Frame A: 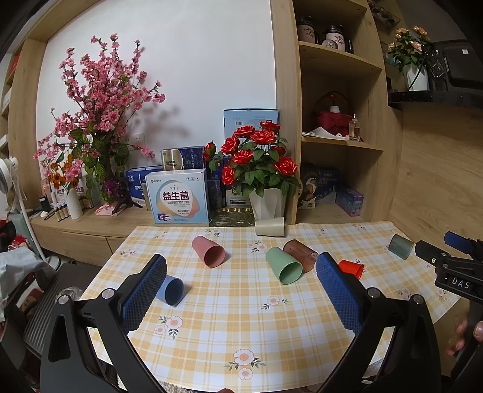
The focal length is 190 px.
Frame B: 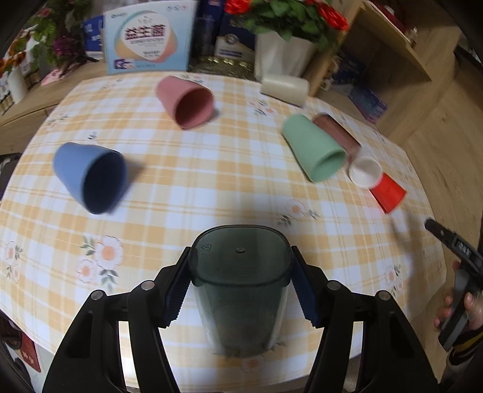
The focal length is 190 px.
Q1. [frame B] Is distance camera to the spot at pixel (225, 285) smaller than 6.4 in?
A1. yes

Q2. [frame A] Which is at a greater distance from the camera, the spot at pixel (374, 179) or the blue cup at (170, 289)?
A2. the spot at pixel (374, 179)

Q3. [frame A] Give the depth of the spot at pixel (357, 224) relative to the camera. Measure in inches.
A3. approximately 27.8 in

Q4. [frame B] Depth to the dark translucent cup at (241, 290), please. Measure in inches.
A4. approximately 3.2 in

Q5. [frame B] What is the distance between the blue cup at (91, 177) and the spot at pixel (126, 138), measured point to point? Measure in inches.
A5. approximately 4.2 in

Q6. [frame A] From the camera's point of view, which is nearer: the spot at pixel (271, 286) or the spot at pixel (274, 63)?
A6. the spot at pixel (271, 286)

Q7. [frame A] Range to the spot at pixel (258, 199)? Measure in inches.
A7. approximately 27.8 in

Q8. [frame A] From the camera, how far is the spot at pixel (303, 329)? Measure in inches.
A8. approximately 12.0 in

